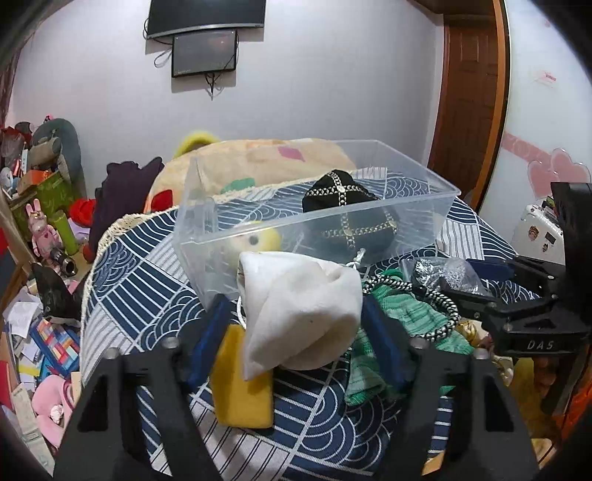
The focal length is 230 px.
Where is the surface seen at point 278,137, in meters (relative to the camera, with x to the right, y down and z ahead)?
(-0.126, -0.718, 1.492)

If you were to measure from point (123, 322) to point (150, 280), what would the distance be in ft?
0.176

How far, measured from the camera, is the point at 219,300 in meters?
0.100

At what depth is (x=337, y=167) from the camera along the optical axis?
1.022 ft

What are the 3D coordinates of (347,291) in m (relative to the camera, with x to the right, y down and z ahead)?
(0.022, 0.022, 0.094)

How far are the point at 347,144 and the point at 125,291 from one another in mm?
324

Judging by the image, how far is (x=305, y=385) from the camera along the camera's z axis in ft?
0.417

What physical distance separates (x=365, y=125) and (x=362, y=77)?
1.377ft

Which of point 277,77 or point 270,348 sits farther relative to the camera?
point 277,77

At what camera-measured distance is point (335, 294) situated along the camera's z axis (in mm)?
91

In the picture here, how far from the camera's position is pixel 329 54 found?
1.207 m

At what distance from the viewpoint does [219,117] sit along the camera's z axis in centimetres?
126.1

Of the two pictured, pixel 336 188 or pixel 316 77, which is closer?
pixel 336 188

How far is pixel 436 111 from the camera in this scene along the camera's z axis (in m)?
1.709

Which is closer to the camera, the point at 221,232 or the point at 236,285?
the point at 221,232

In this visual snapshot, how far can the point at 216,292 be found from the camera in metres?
0.161

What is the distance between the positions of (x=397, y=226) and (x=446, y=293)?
7.2 cm
